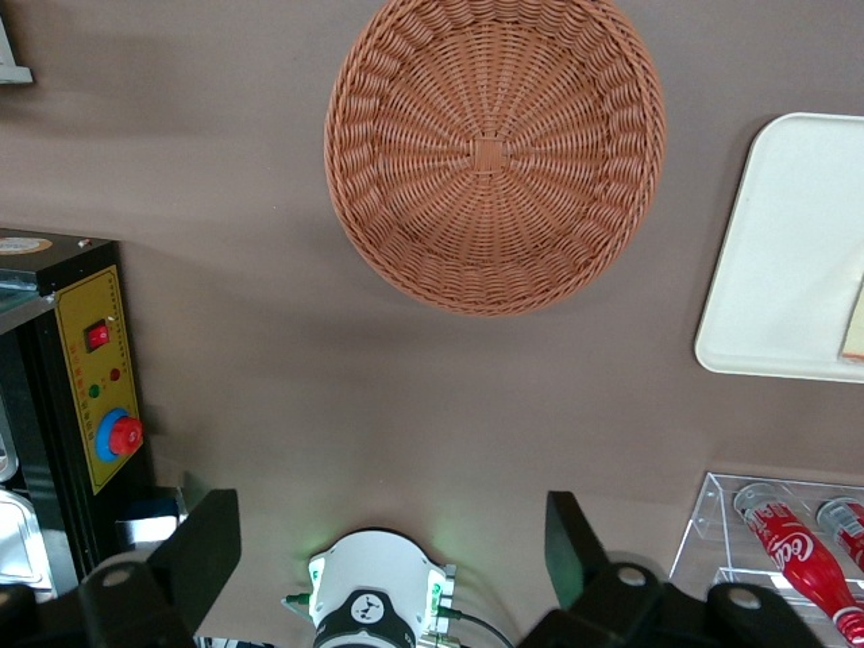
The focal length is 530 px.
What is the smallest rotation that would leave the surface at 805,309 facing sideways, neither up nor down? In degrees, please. 89°.
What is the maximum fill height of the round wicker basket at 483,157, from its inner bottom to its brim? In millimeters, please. 44 millimeters.
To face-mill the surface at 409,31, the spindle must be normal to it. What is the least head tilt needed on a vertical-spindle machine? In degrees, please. 58°.
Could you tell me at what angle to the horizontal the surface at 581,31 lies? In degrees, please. 63°.
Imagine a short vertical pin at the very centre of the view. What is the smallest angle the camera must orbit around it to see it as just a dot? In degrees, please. 23°.
